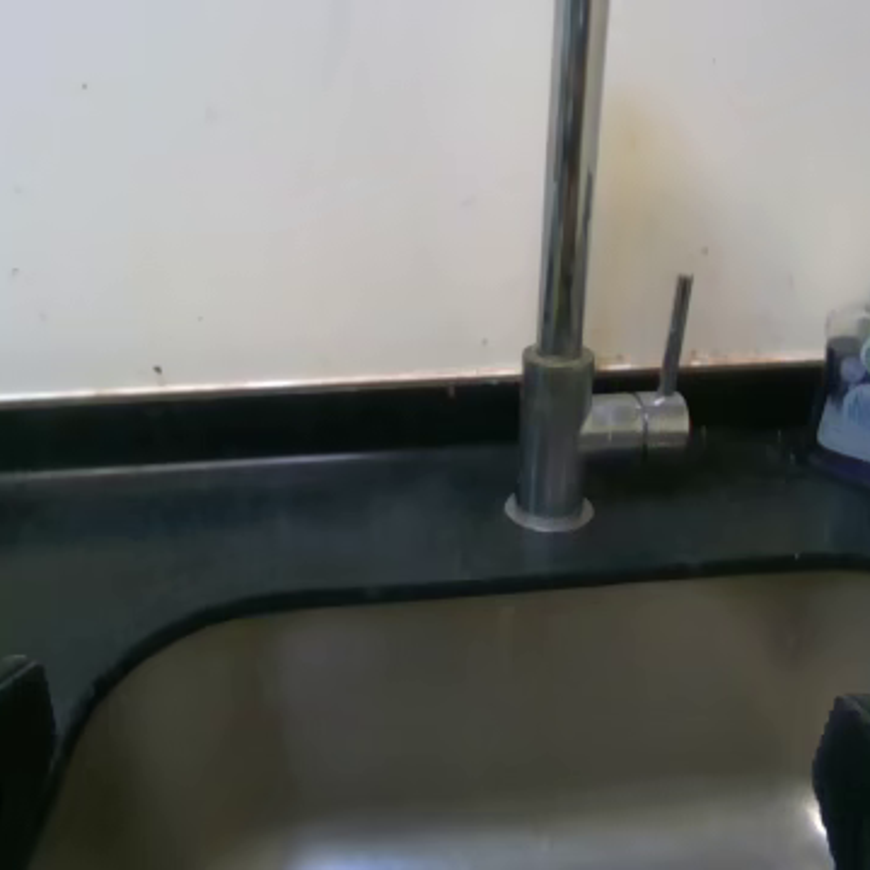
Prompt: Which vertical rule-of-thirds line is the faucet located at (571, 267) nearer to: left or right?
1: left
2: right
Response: 2

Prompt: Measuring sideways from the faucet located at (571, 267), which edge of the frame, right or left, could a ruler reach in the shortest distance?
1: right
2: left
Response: 1

